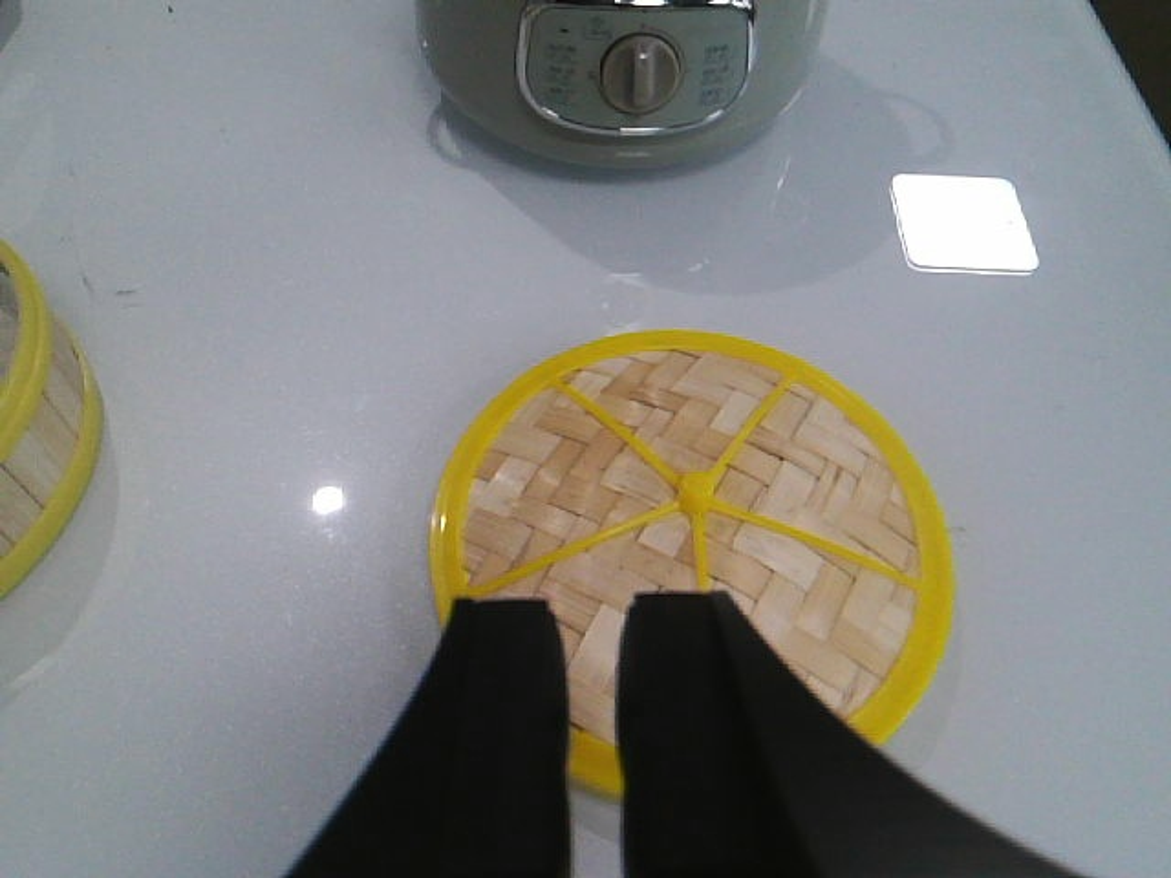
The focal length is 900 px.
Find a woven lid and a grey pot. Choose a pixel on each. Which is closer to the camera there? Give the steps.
Woven lid: at (714, 474), depth ≈ 37.7 cm
Grey pot: at (623, 74), depth ≈ 46.0 cm
Comparison: 37.7 < 46.0
Closer to the camera: woven lid
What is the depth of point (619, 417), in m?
0.41
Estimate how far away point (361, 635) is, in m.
0.37
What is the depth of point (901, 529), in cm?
38.7
